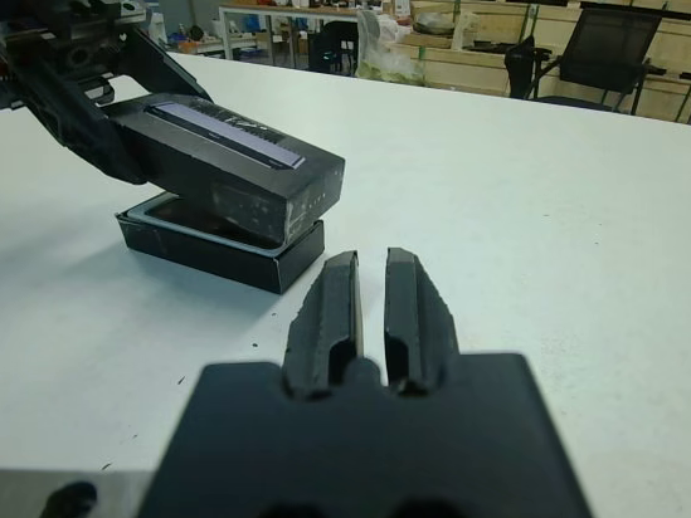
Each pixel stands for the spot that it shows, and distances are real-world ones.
**Question:** how far apart the spot at (633,416) and the spot at (106,58)
**Answer:** 12.3 inches

**Question:** How much farther off is the spot at (611,81) than the spot at (106,58)?
**Answer:** 66.1 inches

**Question:** distance the spot at (248,348) and the spot at (452,116)
**Answer:** 17.5 inches

**Question:** please estimate depth for the spot at (248,348)
**Answer:** 6.4 inches

**Question:** what is distance of the spot at (415,236) to the camera
**Answer:** 9.6 inches

